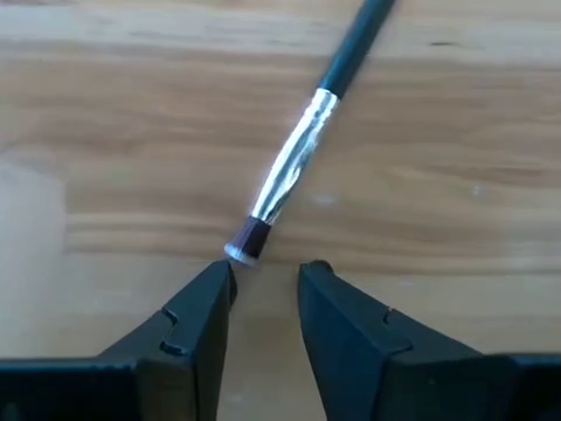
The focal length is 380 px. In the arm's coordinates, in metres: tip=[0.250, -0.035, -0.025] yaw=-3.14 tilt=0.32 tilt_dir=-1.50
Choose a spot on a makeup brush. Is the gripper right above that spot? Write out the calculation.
Makeup brush: at (243, 249)
Going straight down, the gripper lands at: (268, 276)
Gap right in the image ≈ -0.008 m
Gap up in the image ≈ 0.009 m
Image right, in the arm's axes = (cos(yaw), sin(yaw)) = (cos(-3.14), sin(-3.14)) = (-1.000, -0.002)
Image up, in the arm's axes = (-sin(yaw), cos(yaw)) = (0.002, -1.000)
Move = gap right × image right + gap up × image up = -0.008 × (-1.000, -0.002) + 0.009 × (0.002, -1.000) = (0.008, -0.009) m
Goal = tip + move = (0.250, -0.035) + (0.008, -0.009) = (0.258, -0.044) m
Distance to move = √(0.008² + (-0.009)²) = 0.012 m
Lined up (within 0.02 m)? 0.012 < 0.02, so yes
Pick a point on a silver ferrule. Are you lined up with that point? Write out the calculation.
Silver ferrule: at (303, 140)
Going straight down, the gripper lands at: (268, 276)
Gap right in the image ≈ 0.008 m
Gap up in the image ≈ 0.038 m
Image right, in the arm's axes = (cos(yaw), sin(yaw)) = (cos(-3.14), sin(-3.14)) = (-1.000, -0.002)
Image up, in the arm's axes = (-sin(yaw), cos(yaw)) = (0.002, -1.000)
Move = gap right × image right + gap up × image up = 0.008 × (-1.000, -0.002) + 0.038 × (0.002, -1.000) = (-0.008, -0.038) m
Goal = tip + move = (0.250, -0.035) + (-0.008, -0.038) = (0.242, -0.073) m
Distance to move = √((-0.008)² + (-0.038)²) = 0.039 m
Lined up (within 0.02 m)? 0.039 ≥ 0.02, so no
